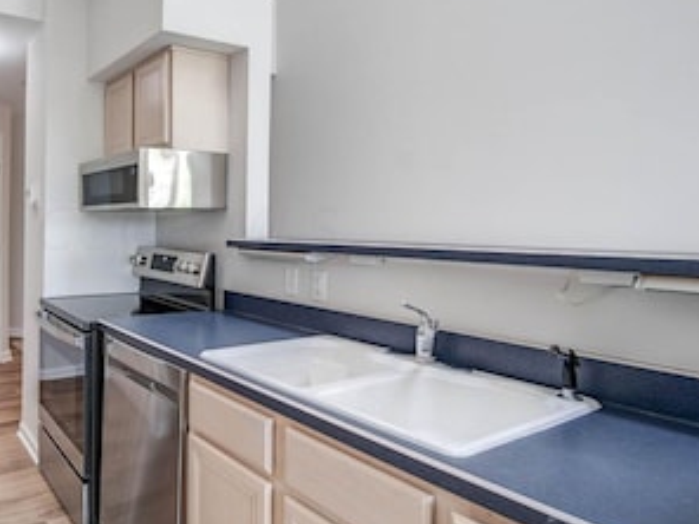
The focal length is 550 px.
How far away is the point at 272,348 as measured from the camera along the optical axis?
6.26 ft

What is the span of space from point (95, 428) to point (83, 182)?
1286 mm

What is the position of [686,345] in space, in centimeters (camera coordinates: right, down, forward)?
(67, 17, 148)

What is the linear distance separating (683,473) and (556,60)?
1051mm

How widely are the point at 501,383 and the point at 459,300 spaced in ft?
0.95

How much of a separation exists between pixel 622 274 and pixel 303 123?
4.46ft

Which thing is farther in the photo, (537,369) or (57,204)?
(57,204)

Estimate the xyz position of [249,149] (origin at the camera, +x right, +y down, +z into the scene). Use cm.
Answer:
(-47, -51, 246)

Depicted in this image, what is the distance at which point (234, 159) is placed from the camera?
2.51 m

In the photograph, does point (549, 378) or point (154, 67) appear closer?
point (549, 378)

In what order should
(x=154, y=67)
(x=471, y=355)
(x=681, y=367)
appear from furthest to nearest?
(x=154, y=67)
(x=471, y=355)
(x=681, y=367)

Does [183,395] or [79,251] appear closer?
[183,395]

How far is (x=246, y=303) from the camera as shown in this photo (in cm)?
245

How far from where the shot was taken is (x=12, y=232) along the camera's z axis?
16.0 ft

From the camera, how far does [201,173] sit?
2.43 meters

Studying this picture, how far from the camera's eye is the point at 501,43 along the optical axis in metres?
1.81

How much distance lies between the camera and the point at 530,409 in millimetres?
1560

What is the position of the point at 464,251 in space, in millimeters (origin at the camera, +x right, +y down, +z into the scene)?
(262, -33, 1601)

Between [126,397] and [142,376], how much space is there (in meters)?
0.17

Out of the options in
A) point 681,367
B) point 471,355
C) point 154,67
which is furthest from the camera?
point 154,67

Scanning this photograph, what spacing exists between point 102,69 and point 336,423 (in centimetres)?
226

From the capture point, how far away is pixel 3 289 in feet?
14.7

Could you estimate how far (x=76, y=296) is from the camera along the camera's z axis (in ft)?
8.91
